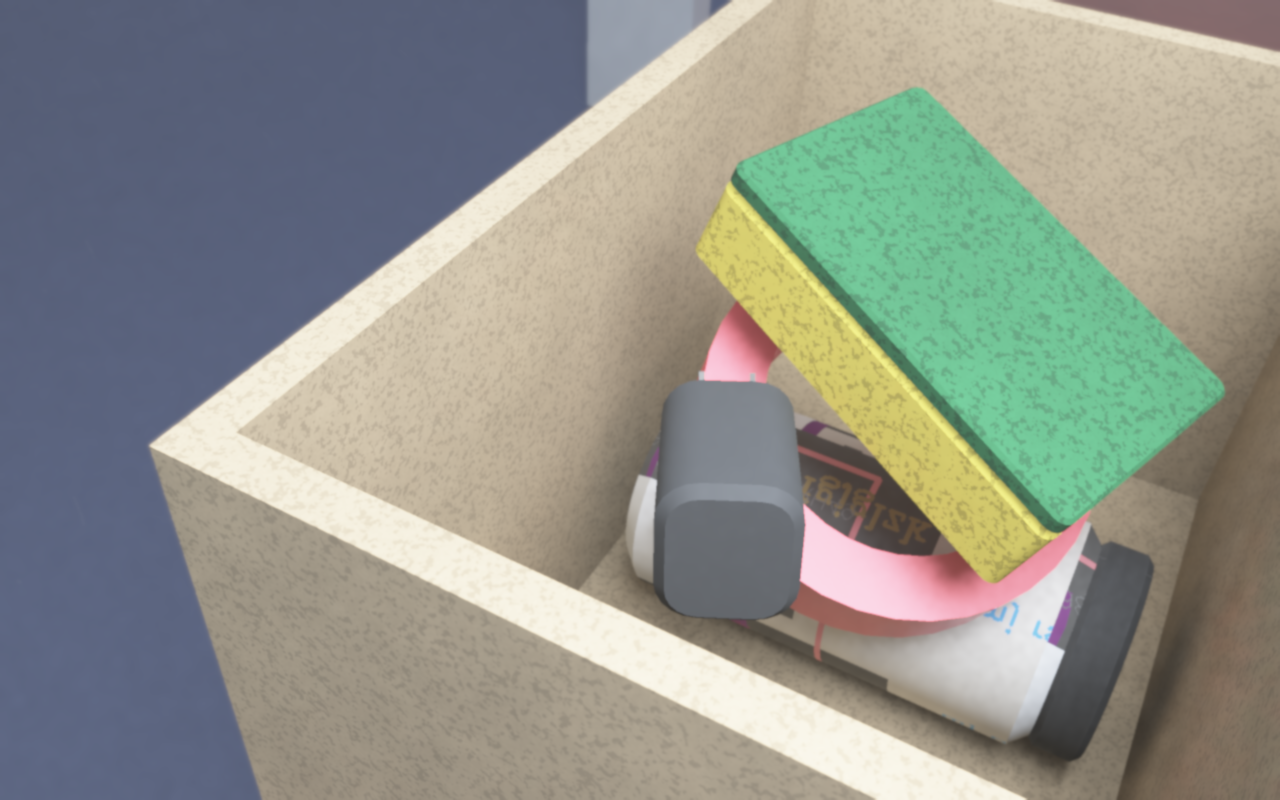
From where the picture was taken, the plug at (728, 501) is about 240 millimetres away.
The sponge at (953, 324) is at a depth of 273 millimetres.
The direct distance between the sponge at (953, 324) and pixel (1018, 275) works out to 28 millimetres.
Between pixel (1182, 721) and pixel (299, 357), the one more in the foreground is pixel (299, 357).
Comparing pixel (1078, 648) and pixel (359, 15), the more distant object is pixel (359, 15).
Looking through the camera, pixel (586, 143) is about 302 millimetres away.
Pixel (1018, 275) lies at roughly 288 millimetres from the camera.
